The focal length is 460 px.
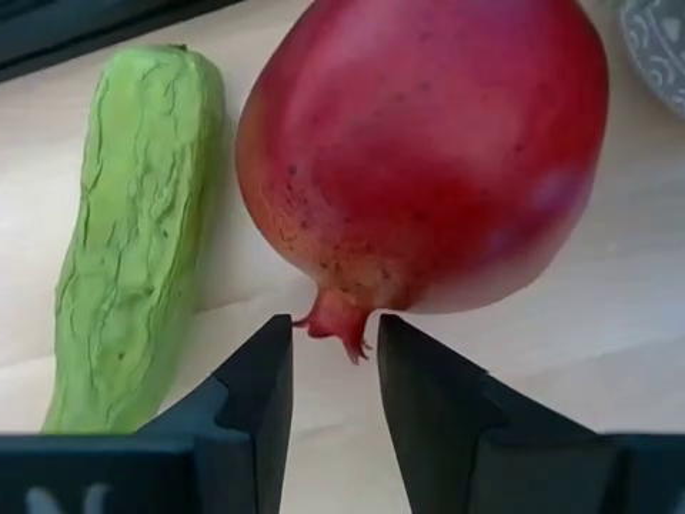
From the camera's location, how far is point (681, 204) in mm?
153

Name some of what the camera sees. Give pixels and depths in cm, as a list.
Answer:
- pale green ridged gourd (132, 227): 12.3 cm
- red pomegranate-like fruit (425, 150): 7.8 cm

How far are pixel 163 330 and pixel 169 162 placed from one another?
48mm

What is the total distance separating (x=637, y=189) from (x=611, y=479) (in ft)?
0.452

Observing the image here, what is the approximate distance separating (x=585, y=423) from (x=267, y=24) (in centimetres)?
16.6

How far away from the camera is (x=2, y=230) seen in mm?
152

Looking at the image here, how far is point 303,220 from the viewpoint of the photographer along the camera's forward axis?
0.283ft

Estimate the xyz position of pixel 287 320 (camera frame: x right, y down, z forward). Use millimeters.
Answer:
(-12, 13, 97)

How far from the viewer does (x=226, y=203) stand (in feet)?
0.498

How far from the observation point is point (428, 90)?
76 millimetres

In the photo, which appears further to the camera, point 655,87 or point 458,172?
point 655,87

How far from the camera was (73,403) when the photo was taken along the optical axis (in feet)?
0.390

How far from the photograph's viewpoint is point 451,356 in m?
0.082

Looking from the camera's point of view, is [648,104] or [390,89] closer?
[390,89]

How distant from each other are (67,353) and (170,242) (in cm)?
4.2

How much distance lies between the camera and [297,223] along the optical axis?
0.286 ft

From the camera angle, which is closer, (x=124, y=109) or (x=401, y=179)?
(x=401, y=179)

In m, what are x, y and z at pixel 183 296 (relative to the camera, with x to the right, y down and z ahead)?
(-0.047, 0.012, 0.131)
